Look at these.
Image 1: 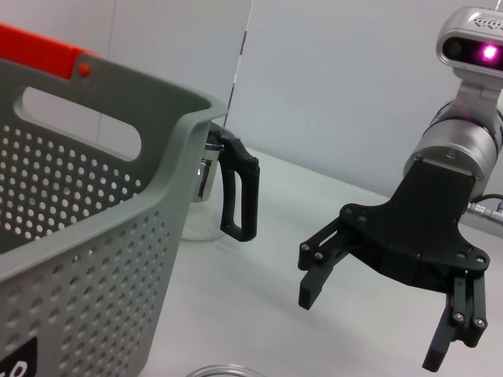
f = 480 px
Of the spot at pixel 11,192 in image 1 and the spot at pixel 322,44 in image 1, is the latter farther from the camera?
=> Yes.
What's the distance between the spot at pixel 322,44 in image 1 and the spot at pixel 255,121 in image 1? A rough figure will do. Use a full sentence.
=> The distance of the spot at pixel 322,44 in image 1 from the spot at pixel 255,121 in image 1 is about 186 millimeters.
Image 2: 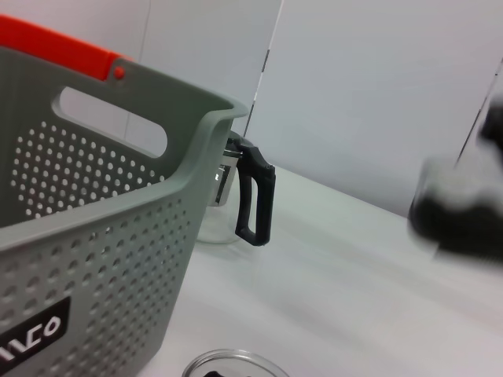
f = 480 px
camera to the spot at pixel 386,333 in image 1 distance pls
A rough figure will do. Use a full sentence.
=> The range from the camera to the spot at pixel 386,333 in image 1 is 458 millimeters.
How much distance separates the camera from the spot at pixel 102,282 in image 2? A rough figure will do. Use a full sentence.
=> The spot at pixel 102,282 in image 2 appears at a camera distance of 229 millimeters.
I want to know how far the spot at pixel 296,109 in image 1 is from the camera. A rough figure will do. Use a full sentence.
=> From the lens, the spot at pixel 296,109 in image 1 is about 883 millimeters away.
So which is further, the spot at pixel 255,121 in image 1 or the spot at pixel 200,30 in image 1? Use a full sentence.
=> Between the spot at pixel 200,30 in image 1 and the spot at pixel 255,121 in image 1, the one that lies farther from the camera is the spot at pixel 255,121 in image 1.
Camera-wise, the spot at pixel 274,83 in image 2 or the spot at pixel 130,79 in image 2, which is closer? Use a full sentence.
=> For the spot at pixel 274,83 in image 2 versus the spot at pixel 130,79 in image 2, closer to the camera is the spot at pixel 130,79 in image 2.
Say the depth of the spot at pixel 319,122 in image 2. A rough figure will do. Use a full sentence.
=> Measured from the camera, the spot at pixel 319,122 in image 2 is 903 millimeters away.
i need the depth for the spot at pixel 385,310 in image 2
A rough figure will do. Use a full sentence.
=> Along the camera's viewing axis, the spot at pixel 385,310 in image 2 is 526 millimeters out.
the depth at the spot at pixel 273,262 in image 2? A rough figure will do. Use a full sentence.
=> The picture puts the spot at pixel 273,262 in image 2 at a depth of 555 millimeters.
